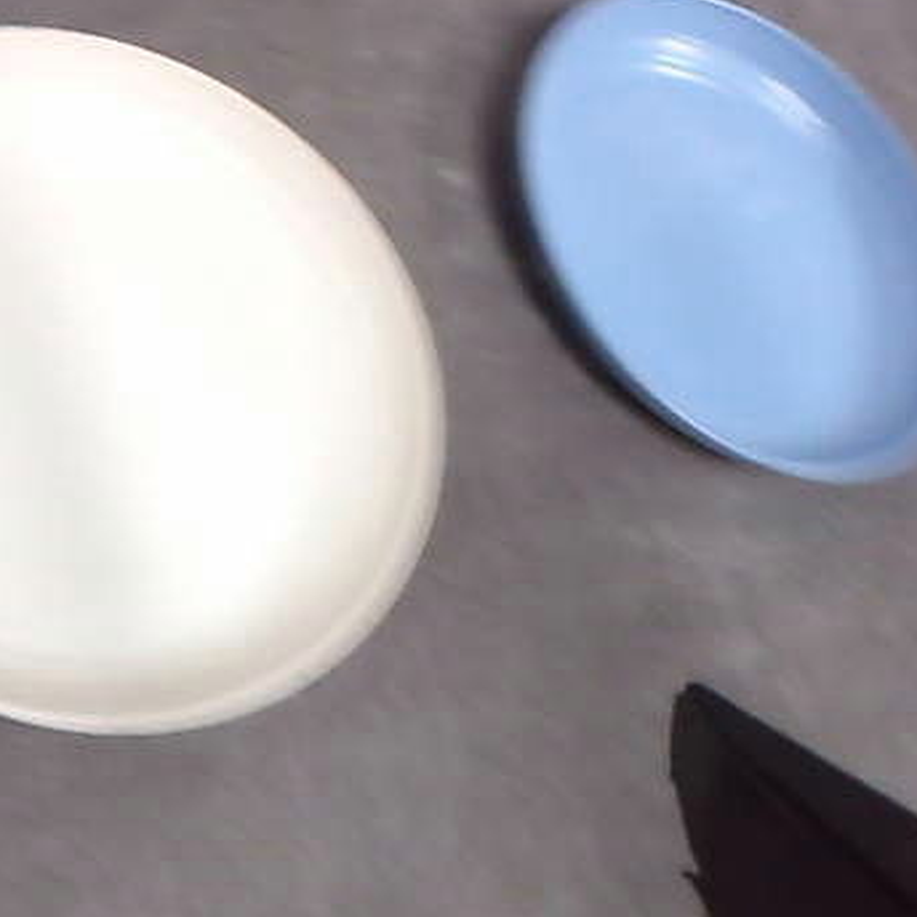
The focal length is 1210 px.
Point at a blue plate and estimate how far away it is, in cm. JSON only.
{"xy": [742, 230], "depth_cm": 48.4}
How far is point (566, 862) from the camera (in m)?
0.362
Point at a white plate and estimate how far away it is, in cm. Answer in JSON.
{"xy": [62, 366], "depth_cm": 34.6}
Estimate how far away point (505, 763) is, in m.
0.366
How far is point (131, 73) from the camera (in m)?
0.366
